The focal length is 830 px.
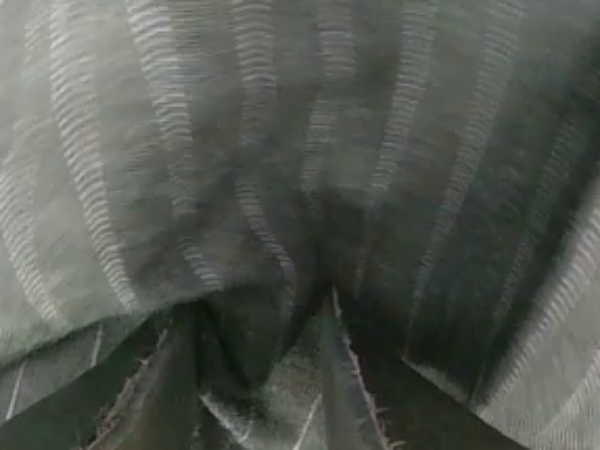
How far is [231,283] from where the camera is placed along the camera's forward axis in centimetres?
13.6

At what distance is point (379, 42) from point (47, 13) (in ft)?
0.17

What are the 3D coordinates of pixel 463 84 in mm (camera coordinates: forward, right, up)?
(121, 24, 20)

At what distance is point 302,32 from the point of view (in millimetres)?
120

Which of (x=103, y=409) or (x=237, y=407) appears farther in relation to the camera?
(x=237, y=407)

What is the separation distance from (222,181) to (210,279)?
0.057ft

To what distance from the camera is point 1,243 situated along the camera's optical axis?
0.454 ft

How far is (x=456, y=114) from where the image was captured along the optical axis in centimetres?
12.2

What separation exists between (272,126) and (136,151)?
22 mm

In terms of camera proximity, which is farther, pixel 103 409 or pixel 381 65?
pixel 381 65

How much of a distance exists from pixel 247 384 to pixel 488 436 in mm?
64

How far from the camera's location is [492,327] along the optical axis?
12.9 cm

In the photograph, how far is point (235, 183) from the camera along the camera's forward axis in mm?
129

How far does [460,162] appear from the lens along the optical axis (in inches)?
4.89

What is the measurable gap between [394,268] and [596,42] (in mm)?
45

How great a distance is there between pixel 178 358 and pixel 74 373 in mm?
30

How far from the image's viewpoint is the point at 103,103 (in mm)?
126

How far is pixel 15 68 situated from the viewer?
12.7 cm

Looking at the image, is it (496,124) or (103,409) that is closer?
(103,409)

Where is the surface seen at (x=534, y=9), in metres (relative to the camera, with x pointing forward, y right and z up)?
(0.115, 0.033, 0.030)

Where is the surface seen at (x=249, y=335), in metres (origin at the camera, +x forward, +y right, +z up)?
(0.138, -0.008, -0.018)
